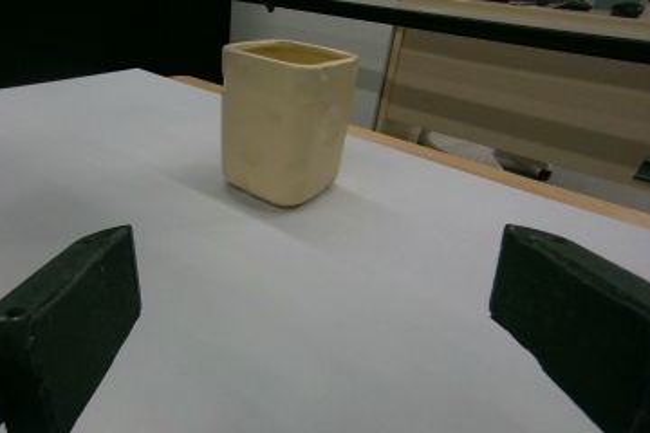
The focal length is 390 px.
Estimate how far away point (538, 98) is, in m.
1.205
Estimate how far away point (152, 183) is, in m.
0.328
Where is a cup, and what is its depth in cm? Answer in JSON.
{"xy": [287, 76], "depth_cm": 25.0}
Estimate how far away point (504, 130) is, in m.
1.307
